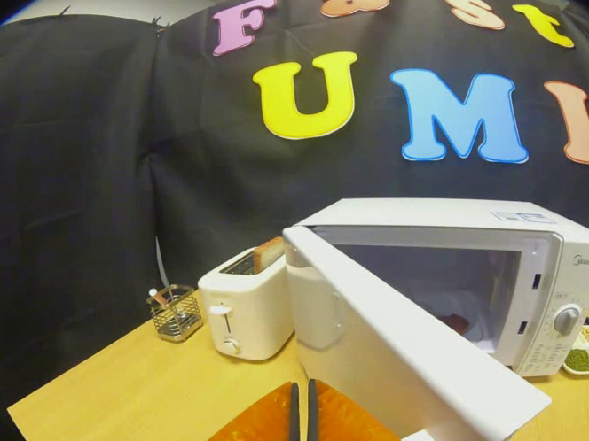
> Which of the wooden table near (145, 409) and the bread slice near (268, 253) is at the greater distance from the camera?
the bread slice
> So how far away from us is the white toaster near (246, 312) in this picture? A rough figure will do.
408 mm
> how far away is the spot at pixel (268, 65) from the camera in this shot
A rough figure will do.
800 mm
